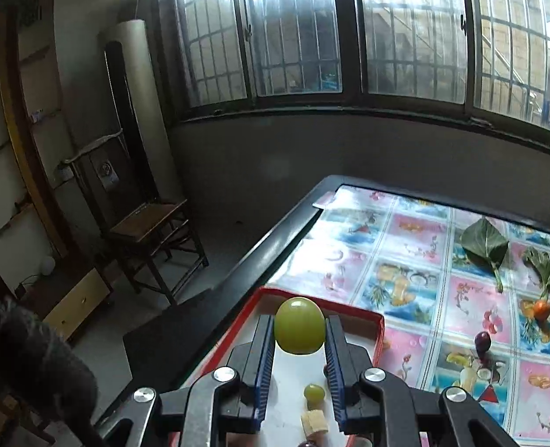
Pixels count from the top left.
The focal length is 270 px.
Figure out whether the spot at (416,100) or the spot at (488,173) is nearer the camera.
the spot at (488,173)
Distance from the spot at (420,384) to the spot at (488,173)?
about 120.6 centimetres
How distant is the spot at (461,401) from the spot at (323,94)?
about 157.0 centimetres
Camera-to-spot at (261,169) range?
about 166.6 centimetres
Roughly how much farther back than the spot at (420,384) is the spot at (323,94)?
about 112.9 centimetres
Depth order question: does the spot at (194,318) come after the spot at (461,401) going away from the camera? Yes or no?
yes
